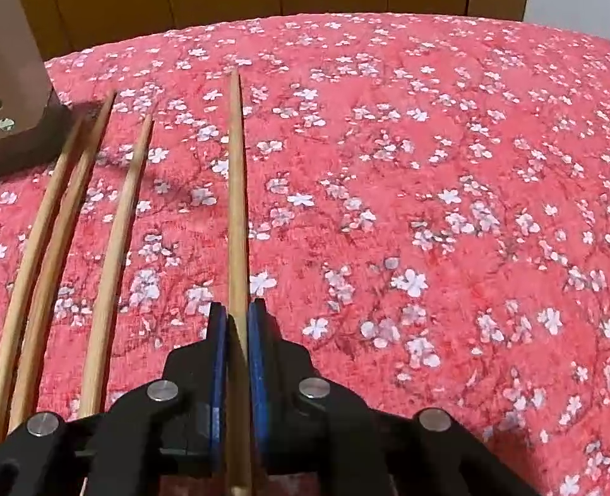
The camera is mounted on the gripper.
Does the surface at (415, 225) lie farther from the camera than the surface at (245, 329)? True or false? true
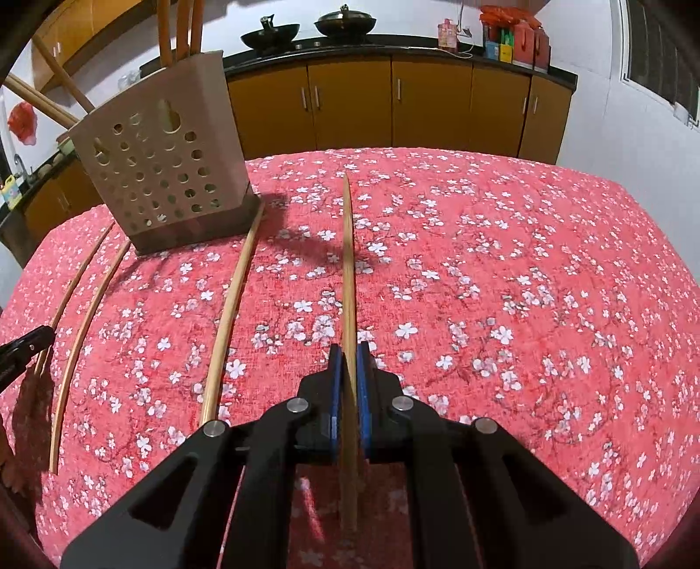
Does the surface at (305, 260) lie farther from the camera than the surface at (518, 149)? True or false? false
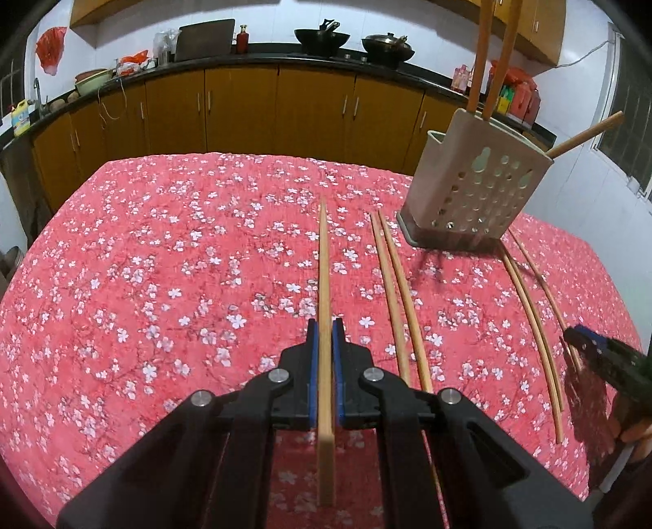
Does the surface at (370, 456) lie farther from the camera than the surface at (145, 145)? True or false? false
